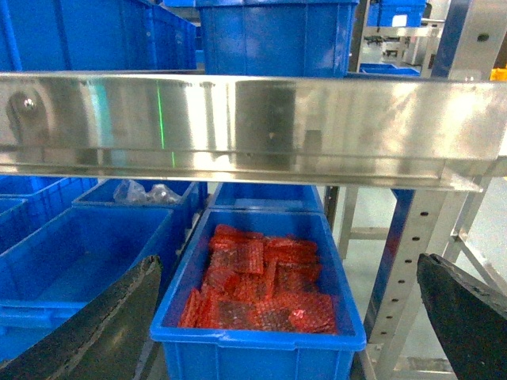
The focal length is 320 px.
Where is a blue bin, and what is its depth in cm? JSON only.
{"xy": [203, 354], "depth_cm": 52.9}
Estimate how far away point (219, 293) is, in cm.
70.6
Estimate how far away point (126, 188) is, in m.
1.203
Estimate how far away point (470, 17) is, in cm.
35.3
